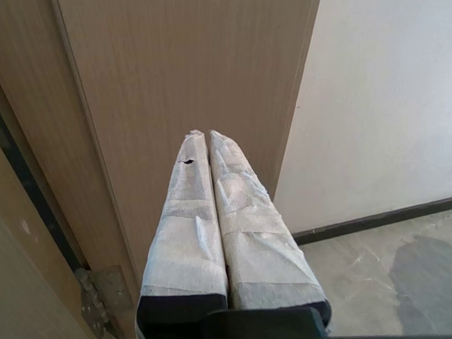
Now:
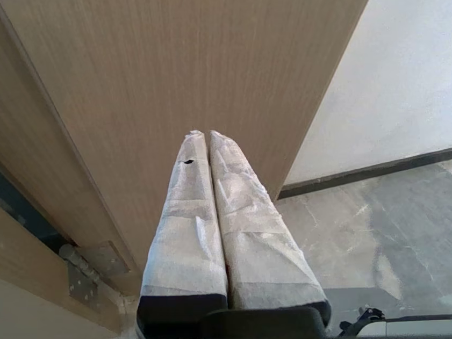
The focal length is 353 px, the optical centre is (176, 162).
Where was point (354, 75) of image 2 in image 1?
[330, 126]
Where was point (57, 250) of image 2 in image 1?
[73, 269]
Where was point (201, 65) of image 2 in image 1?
[196, 89]
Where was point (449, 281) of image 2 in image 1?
[450, 329]
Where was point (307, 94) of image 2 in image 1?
[275, 116]
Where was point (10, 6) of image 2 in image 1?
[76, 44]
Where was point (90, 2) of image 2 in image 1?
[125, 42]
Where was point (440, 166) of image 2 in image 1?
[429, 218]
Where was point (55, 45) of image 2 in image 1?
[100, 70]
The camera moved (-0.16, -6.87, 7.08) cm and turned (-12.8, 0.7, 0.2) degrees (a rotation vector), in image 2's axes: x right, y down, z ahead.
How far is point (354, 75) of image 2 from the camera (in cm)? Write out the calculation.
Same point in image 1: (330, 126)
Lens distortion: small
Corrected for the turn = (330, 126) rotated by (12.8, -0.7, -0.2) degrees = (332, 43)
Disparity in y = 43 - 75 = -32 px
Pixels from centre = 43 - 162 = -119 px
Depth = (focal length × move down - pixels from centre × move ahead) / disparity = (353 × (-6.87) - (-119) × 7.08) / (-32) = (-2425.11 - (-842.52)) / (-32) = -1582.59 / (-32) = 49.5 cm
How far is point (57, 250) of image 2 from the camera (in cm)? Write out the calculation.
Same point in image 1: (73, 269)
Lens distortion: small
Corrected for the turn = (73, 269) rotated by (12.8, -0.7, -0.2) degrees = (73, 188)
Disparity in y = 188 - 250 = -62 px
Pixels from centre = 188 - 162 = 26 px
Depth = (focal length × move down - pixels from centre × move ahead) / disparity = (353 × (-6.87) - 26 × 7.08) / (-62) = (-2425.11 - 184.08) / (-62) = -2609.19 / (-62) = 42.1 cm
